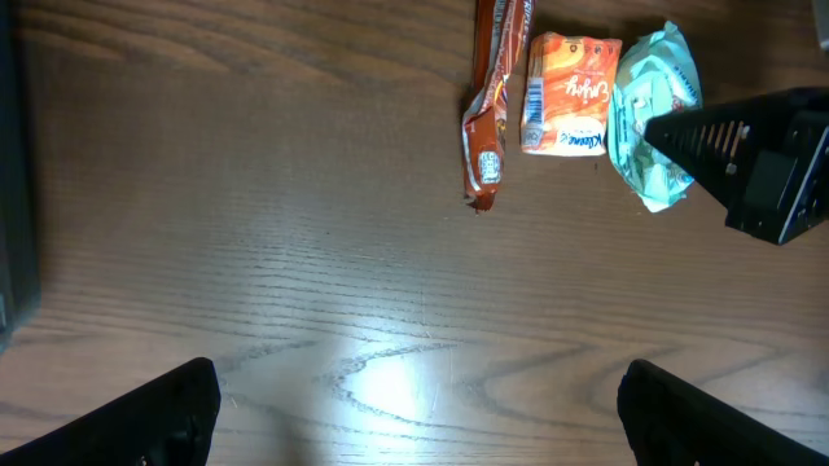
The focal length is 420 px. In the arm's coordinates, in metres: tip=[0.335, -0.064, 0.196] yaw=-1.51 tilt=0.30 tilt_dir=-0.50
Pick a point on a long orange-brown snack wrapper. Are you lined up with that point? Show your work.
Long orange-brown snack wrapper: at (501, 26)
Spot straight below the gripper: (369, 223)
Gap right in the image ≈ 0.077 m
Gap up in the image ≈ 0.123 m
Image right, in the arm's axes = (cos(yaw), sin(yaw)) = (cos(-1.51), sin(-1.51)) = (0.061, -0.998)
Image up, in the arm's axes = (-sin(yaw), cos(yaw)) = (0.998, 0.061)
Move = gap right * image right + gap up * image up = 0.077 * (0.061, -0.998) + 0.123 * (0.998, 0.061) = (0.127, -0.069) m
Target = tip + move = (0.335, -0.064) + (0.127, -0.069) = (0.462, -0.133) m
Distance to move = sqrt(0.127^2 + (-0.069)^2) = 0.145 m
Lined up (within 0.02 m)? 0.145 >= 0.02, so no
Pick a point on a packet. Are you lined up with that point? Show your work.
Packet: at (571, 75)
Spot straight below the gripper: (369, 223)
Gap right in the image ≈ 0.122 m
Gap up in the image ≈ 0.097 m
Image right, in the arm's axes = (cos(yaw), sin(yaw)) = (cos(-1.51), sin(-1.51)) = (0.061, -0.998)
Image up, in the arm's axes = (-sin(yaw), cos(yaw)) = (0.998, 0.061)
Move = gap right * image right + gap up * image up = 0.122 * (0.061, -0.998) + 0.097 * (0.998, 0.061) = (0.104, -0.116) m
Target = tip + move = (0.335, -0.064) + (0.104, -0.116) = (0.439, -0.180) m
Distance to move = sqrt(0.104^2 + (-0.116)^2) = 0.156 m
Lined up (within 0.02 m)? 0.156 >= 0.02, so no
